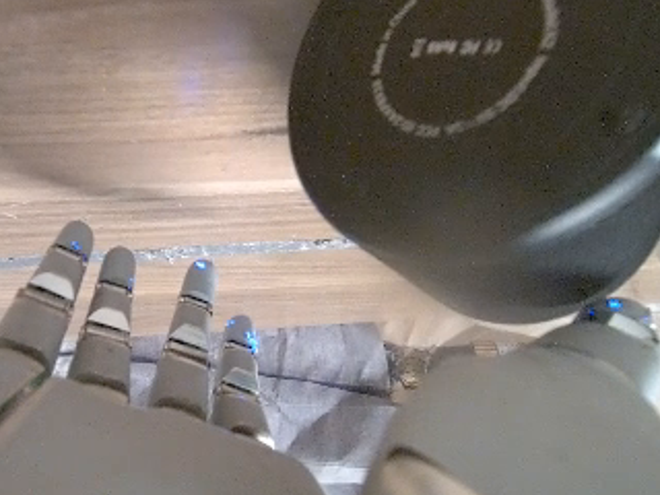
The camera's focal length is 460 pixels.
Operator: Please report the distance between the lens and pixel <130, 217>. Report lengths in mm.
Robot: 229mm
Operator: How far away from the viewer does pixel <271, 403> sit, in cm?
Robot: 52.7cm
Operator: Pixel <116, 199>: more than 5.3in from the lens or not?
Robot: yes
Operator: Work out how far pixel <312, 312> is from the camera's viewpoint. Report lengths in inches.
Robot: 19.4in
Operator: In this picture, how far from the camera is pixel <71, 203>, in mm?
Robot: 204mm
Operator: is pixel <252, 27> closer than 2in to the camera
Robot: no
